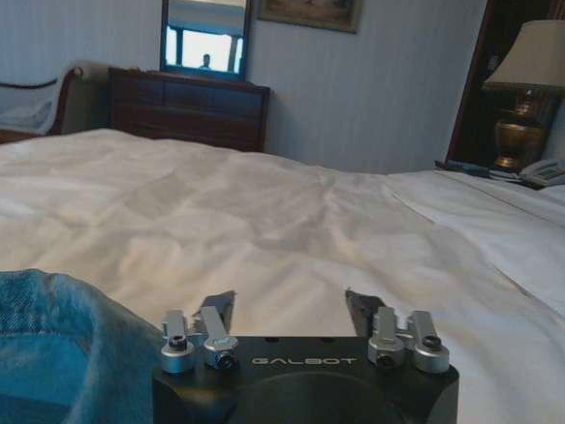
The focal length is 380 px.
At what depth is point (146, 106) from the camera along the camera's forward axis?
2.709m

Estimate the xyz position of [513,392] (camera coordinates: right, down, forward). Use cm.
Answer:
(19.2, 15.1, 31.6)

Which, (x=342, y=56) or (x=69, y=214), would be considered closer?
(x=69, y=214)

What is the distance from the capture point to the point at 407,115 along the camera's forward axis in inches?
125.44

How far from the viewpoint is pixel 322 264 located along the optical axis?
0.470 meters

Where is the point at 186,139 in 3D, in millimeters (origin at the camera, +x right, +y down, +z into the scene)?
(-705, -530, 2771)

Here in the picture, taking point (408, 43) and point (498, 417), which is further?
point (408, 43)

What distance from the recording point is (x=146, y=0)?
115.37 inches

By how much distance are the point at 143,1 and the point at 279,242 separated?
3.128 m

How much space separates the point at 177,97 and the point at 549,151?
91.32 inches

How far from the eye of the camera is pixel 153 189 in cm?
71.8

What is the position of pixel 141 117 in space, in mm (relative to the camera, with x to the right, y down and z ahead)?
(-1022, -688, 2730)

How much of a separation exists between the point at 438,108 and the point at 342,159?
34.71 inches

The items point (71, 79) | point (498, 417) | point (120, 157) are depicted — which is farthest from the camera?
point (71, 79)

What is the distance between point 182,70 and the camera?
120.14 inches

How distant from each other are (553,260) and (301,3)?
295.8 centimetres

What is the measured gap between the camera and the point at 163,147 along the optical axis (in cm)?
114.8

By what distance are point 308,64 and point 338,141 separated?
2.218 feet

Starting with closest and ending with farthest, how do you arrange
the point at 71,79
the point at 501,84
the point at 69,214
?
1. the point at 69,214
2. the point at 501,84
3. the point at 71,79

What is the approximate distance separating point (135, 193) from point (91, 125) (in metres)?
2.531

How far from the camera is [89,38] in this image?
3.007 metres

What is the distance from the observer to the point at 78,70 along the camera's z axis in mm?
2408
